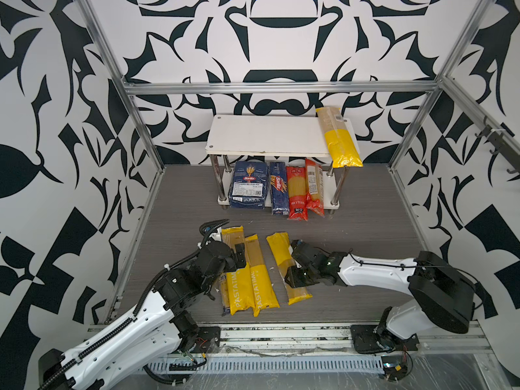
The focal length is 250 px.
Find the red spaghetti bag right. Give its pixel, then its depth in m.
(297, 191), 1.016 m
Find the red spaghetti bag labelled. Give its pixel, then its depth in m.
(314, 174), 1.053 m
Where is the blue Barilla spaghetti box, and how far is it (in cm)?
(278, 173), 106.6 cm
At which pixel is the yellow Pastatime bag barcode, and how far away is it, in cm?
(342, 147), 77.2 cm
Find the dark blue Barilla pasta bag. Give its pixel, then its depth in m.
(248, 179), 0.996 m
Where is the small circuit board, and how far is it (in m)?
(395, 366), 0.711 m
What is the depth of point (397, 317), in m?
0.61
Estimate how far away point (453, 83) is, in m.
0.88
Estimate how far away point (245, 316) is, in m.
0.79
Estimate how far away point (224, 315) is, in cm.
78.6
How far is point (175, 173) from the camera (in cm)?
122.1
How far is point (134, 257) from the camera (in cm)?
95.5
